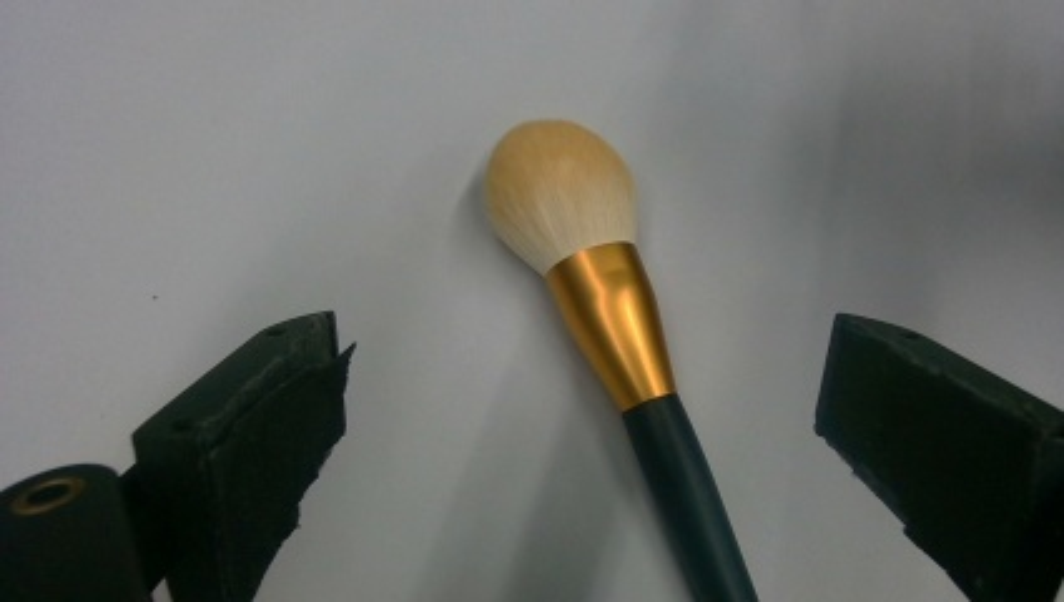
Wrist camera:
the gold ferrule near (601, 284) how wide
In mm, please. I'd estimate 23 millimeters.
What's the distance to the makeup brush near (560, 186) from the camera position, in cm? 15.2 centimeters or so.
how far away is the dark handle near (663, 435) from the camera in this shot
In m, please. About 0.138 meters from the camera.
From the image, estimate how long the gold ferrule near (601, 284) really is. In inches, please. I'd put the gold ferrule near (601, 284) at 1.8 inches.
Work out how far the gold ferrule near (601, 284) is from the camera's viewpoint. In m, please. 0.151 meters from the camera.
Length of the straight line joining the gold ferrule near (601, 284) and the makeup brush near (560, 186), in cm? I'd say 3.0 centimeters.
